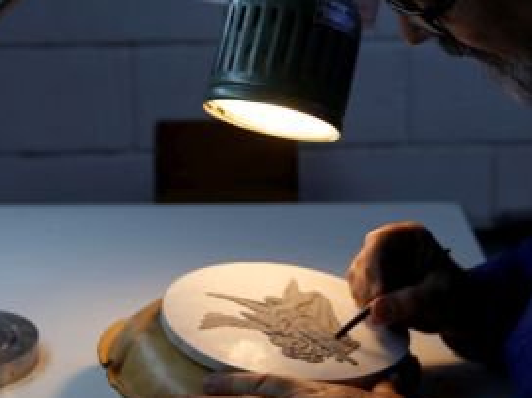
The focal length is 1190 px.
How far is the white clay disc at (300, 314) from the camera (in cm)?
121.5
